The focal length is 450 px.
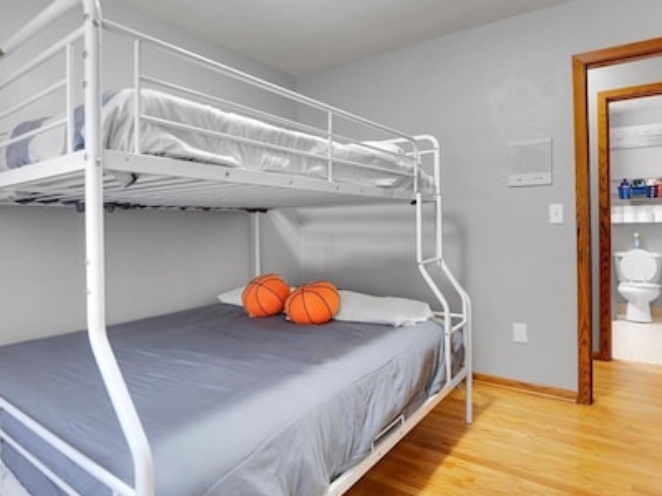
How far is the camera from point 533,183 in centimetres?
277

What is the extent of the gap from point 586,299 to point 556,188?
634mm

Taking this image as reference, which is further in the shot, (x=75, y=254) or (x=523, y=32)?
(x=523, y=32)

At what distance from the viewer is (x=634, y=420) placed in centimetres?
252

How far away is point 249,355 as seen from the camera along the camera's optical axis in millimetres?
1707

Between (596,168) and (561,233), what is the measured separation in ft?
3.63

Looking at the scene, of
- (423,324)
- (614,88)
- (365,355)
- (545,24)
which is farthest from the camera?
(614,88)

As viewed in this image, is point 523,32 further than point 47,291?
Yes

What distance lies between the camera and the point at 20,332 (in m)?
1.81

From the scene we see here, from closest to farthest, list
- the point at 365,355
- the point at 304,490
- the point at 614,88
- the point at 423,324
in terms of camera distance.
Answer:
the point at 304,490, the point at 365,355, the point at 423,324, the point at 614,88

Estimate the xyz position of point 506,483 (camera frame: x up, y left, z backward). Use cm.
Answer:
(-90, -66, -188)

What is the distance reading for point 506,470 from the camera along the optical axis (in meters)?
1.98

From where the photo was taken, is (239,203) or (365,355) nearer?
(365,355)

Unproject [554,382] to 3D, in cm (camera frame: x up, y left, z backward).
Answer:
(-75, -125, -278)

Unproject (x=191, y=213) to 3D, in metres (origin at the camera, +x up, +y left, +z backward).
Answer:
(0.22, 0.87, -2.65)

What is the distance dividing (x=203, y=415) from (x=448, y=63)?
2.68 m

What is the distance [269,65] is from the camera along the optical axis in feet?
10.9

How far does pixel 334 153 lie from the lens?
1.76 metres

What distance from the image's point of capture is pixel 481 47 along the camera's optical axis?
2.86 m

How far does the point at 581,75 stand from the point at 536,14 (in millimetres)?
452

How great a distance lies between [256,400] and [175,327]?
3.36 feet

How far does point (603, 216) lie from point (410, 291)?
145cm

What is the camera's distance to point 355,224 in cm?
336
